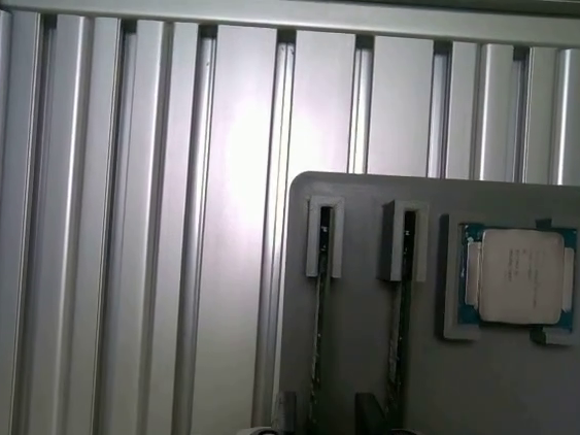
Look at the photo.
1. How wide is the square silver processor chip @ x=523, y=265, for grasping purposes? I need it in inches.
The real width of the square silver processor chip @ x=523, y=265 is roughly 1.6 in.
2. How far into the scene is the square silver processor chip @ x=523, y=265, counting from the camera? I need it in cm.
Relative to the camera, the square silver processor chip @ x=523, y=265 sits at a depth of 18.1 cm.
